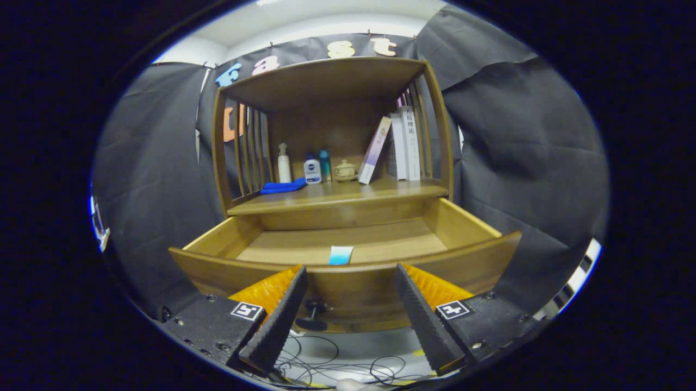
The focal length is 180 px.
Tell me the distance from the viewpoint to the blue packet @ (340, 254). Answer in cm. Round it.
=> Estimated at 34cm.
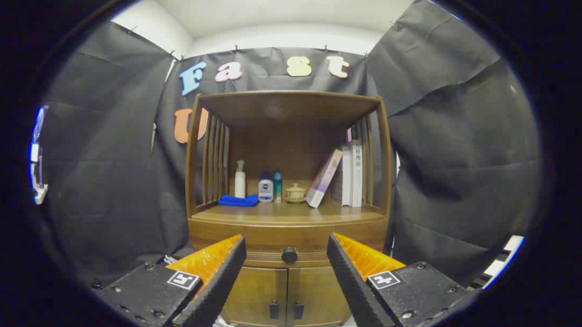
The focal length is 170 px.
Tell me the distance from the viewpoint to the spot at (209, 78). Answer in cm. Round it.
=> Estimated at 119cm.
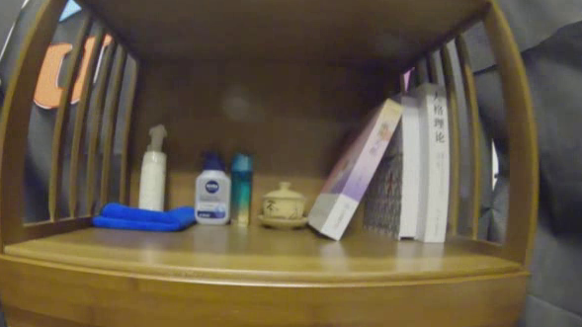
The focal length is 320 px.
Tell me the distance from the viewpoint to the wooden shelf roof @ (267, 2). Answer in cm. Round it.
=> Estimated at 41cm.
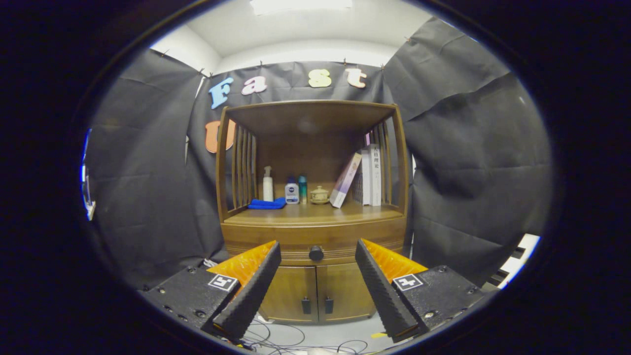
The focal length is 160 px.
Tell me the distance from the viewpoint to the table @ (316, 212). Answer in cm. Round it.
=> Estimated at 57cm.
